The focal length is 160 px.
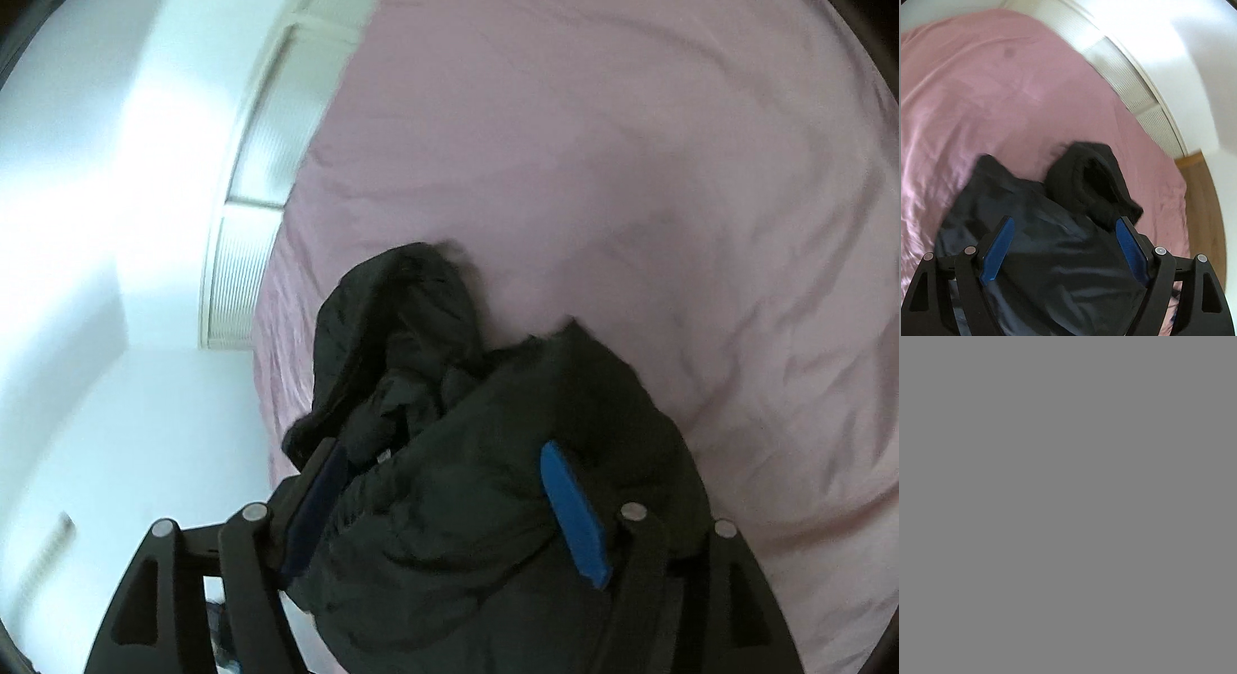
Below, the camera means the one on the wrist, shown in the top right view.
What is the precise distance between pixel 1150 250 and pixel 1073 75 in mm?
723

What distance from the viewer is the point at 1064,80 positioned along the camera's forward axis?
0.562 metres

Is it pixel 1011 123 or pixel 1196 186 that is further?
pixel 1196 186

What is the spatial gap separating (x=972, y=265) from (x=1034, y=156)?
31.1 centimetres

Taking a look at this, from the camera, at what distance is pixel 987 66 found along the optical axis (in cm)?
32.0

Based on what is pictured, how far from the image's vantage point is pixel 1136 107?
3.897 feet

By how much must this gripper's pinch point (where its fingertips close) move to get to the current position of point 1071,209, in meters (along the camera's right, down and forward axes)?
(0.009, 0.034, 0.154)

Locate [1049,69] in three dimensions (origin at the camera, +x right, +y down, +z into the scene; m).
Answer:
(-0.072, -0.380, 0.522)

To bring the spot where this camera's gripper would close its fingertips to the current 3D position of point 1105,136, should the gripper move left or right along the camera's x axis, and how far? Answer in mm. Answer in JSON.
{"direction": "right", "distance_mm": 149}

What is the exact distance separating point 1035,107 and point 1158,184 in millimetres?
851

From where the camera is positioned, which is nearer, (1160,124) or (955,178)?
(955,178)

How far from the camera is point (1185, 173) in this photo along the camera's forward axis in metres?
1.309

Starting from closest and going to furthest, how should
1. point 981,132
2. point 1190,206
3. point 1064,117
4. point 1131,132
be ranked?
point 981,132, point 1064,117, point 1131,132, point 1190,206

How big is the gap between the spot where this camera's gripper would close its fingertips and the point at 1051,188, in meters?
0.185

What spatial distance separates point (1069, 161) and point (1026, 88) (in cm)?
26.6

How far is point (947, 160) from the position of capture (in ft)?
0.688

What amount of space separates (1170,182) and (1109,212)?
2.890ft

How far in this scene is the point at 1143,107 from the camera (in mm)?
1169

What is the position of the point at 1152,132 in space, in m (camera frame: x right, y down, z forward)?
(0.783, -0.343, 1.325)

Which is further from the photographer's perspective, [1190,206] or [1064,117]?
[1190,206]

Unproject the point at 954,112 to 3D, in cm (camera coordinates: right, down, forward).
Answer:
(-22.0, -11.0, 23.5)

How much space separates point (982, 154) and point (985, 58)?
29.5cm

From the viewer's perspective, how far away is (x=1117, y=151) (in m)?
0.651

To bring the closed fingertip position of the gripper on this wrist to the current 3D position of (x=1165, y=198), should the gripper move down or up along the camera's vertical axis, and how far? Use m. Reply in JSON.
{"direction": "down", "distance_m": 0.147}

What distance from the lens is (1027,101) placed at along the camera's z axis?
1.295 ft

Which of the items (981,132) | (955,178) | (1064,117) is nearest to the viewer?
(955,178)

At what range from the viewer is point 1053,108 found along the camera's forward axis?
461 millimetres
